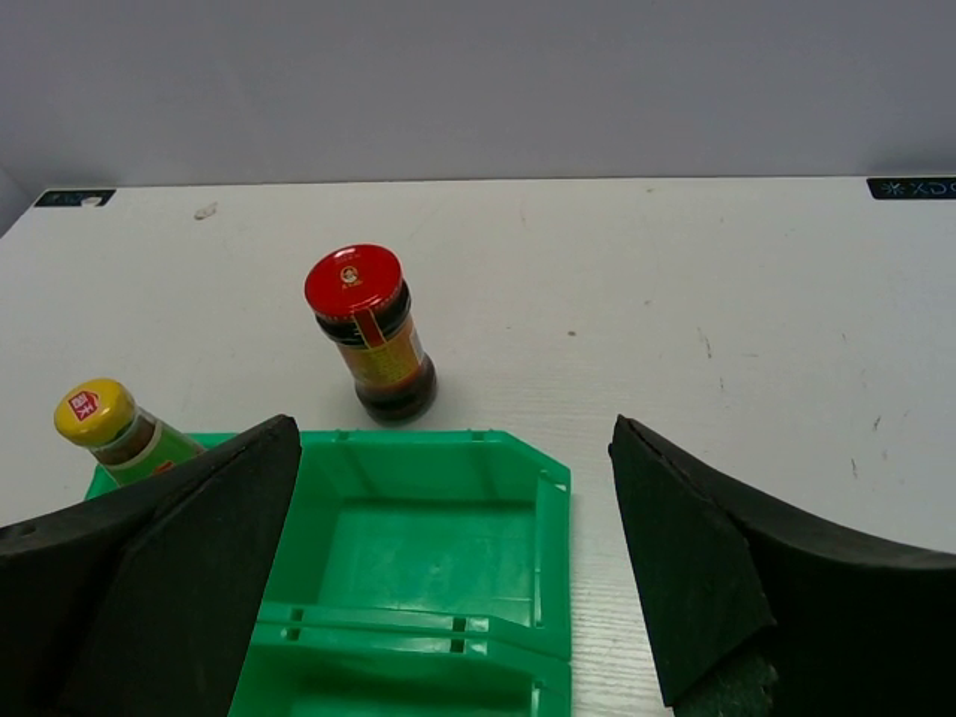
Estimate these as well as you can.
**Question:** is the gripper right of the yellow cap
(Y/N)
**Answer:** Y

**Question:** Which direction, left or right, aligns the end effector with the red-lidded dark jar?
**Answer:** left

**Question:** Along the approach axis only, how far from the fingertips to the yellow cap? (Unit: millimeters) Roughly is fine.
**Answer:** 73 mm

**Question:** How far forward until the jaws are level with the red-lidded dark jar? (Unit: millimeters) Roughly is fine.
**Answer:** 196 mm

